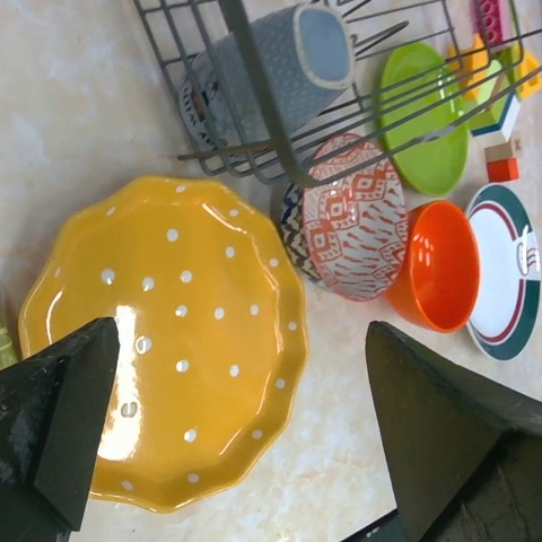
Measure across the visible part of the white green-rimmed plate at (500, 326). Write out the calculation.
Actual span ~ 19.9 cm
Edges: (503, 185), (504, 359)
Span in pixels = sqrt((504 - 503)**2 + (359 - 185)**2) = 174 px
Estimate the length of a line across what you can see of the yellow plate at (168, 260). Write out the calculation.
Actual span ~ 19.1 cm
Edges: (106, 200), (240, 480)
Span in pixels = sqrt((240 - 106)**2 + (480 - 200)**2) = 310 px
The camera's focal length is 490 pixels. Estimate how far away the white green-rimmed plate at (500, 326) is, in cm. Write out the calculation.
Depth = focal length * actual span / span in pixels = 490 * 19.9 / 174 = 56.0 cm
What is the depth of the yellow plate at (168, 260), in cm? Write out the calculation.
Depth = focal length * actual span / span in pixels = 490 * 19.1 / 310 = 30.2 cm
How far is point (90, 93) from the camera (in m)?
0.283
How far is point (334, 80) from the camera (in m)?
0.241
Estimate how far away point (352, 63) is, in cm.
25.0
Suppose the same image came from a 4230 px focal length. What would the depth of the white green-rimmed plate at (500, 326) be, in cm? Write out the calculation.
Depth = focal length * actual span / span in pixels = 4230 * 19.9 / 174 = 483.8 cm
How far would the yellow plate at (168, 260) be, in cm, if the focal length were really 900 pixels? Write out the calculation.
Depth = focal length * actual span / span in pixels = 900 * 19.1 / 310 = 55.5 cm
